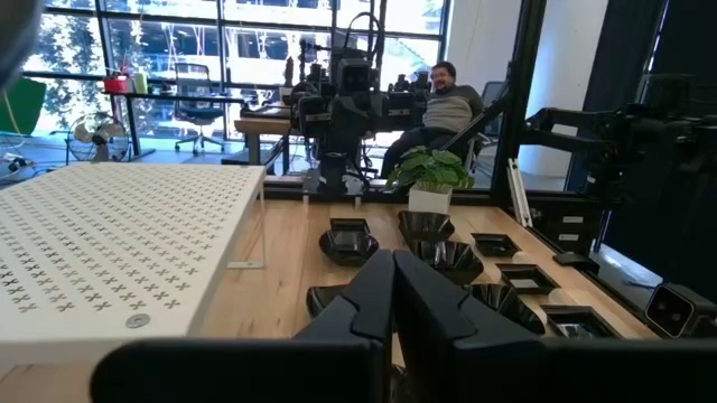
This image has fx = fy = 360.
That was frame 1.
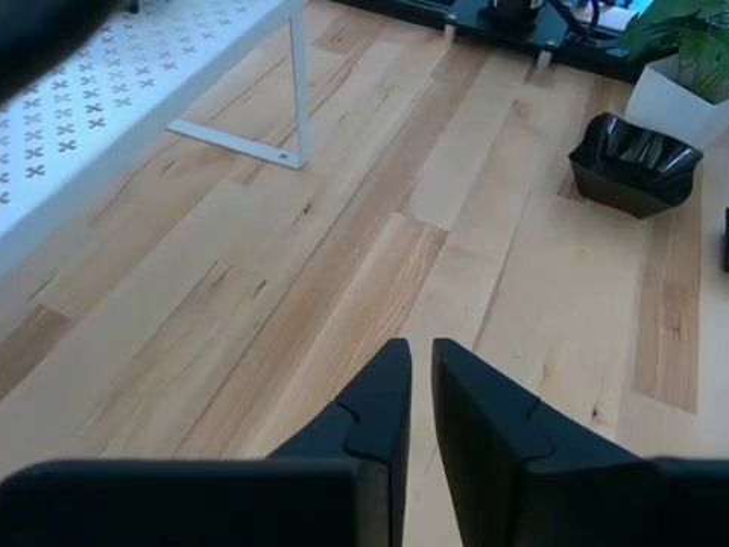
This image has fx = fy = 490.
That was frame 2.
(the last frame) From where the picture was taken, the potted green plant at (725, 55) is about 0.35 m away.
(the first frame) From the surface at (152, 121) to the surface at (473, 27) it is 3.84 m.
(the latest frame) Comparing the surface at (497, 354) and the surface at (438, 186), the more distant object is the surface at (438, 186).
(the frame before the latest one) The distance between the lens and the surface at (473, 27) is 4.05 m.
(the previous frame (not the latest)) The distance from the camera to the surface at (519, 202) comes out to 0.72 m.
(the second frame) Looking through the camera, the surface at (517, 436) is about 0.06 m away.
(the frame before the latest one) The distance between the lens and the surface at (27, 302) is 0.17 m.
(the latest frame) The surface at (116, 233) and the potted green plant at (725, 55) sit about 0.45 m from each other.
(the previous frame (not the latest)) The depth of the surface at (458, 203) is 0.79 m.
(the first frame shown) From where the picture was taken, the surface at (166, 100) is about 4.10 m away.
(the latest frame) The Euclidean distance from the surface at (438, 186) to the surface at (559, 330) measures 0.15 m.
